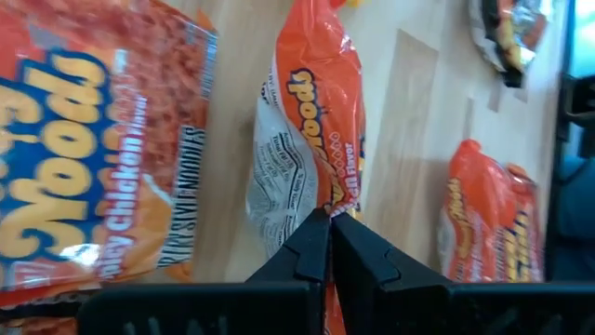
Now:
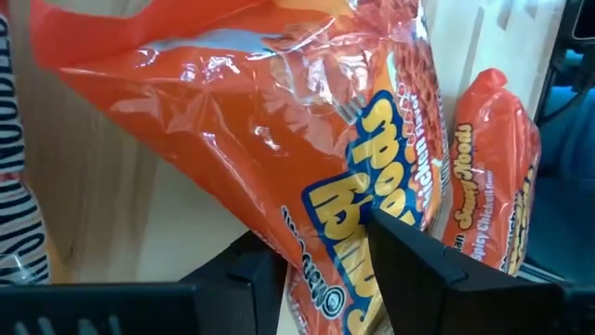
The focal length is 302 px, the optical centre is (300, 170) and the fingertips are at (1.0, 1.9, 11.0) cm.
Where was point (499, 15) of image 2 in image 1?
[489, 102]
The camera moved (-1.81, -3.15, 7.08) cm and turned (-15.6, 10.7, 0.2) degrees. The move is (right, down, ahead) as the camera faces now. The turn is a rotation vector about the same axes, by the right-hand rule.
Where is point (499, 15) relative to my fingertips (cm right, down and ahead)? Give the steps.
Match in image 1: (489, 102)
Lens distortion: small
Without the rotation = (489, 102) rotated by (15.6, -10.7, -0.2) degrees = (432, 18)
Parallax in x = 432 − 499 = -67 px
Pixels from centre = 432 − 300 = 132 px
Depth = (focal length × move right − pixels from centre × move ahead) ÷ parallax = (302 × (-1.81) − 132 × 7.08) ÷ (-67) = (-546.62 − 934.56) ÷ (-67) = -1481.18 ÷ (-67) = 22.1 cm
Right of the camera ≈ 14.8 cm
Down from the camera ≈ -11.5 cm
Offset = (right, down, depth) − fingertips = (14.8, -11.5, 22.1) − (1.0, 1.9, 11.0) = (13.8, -13.4, 11.1) cm
Would closing now pinch that exact spot? no
